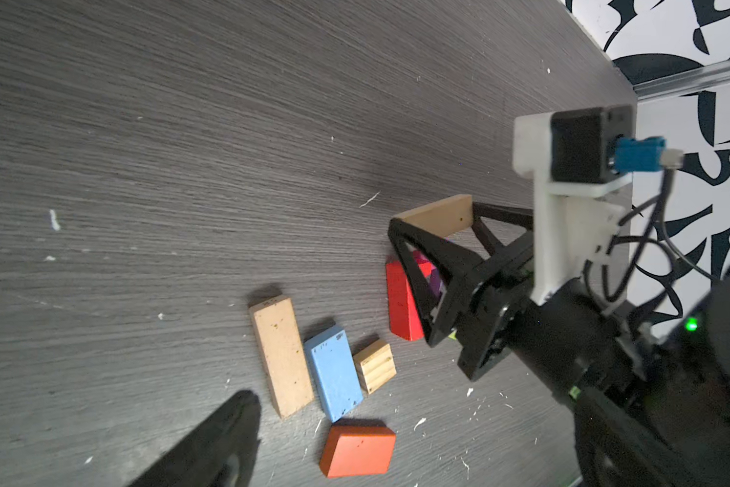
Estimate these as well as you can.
[request] If the camera were rotated 180 degrees about its viewing axis, would the rectangular orange wooden block @ (357, 452) appear to the right of the gripper?
[reply] Yes
[request] Pulling a blind down over this picture from the top, which disappears first: the tan cube @ (373, 361) or the rectangular orange wooden block @ (357, 452)?
[reply] The tan cube
[request] Turn this photo upside down. Is the rectangular orange wooden block @ (357, 452) then to the left or right of the gripper?
[reply] Right
